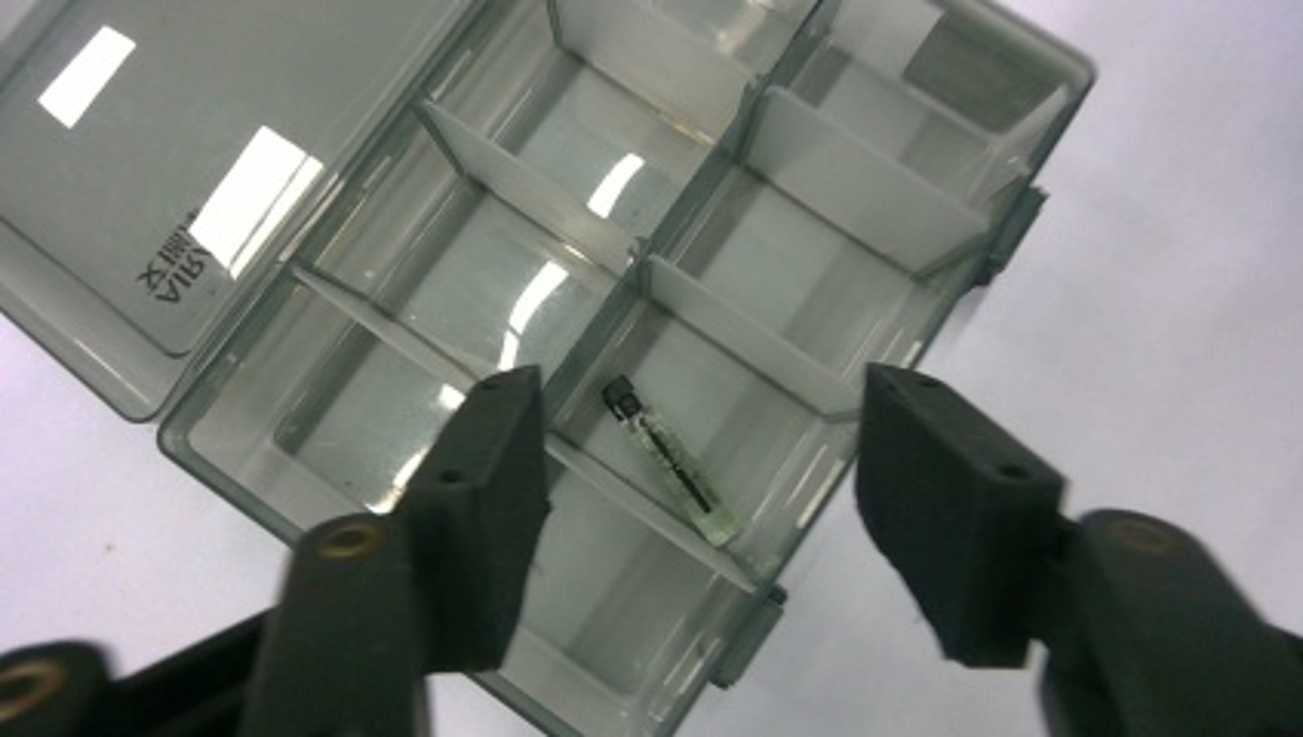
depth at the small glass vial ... 18.0 cm
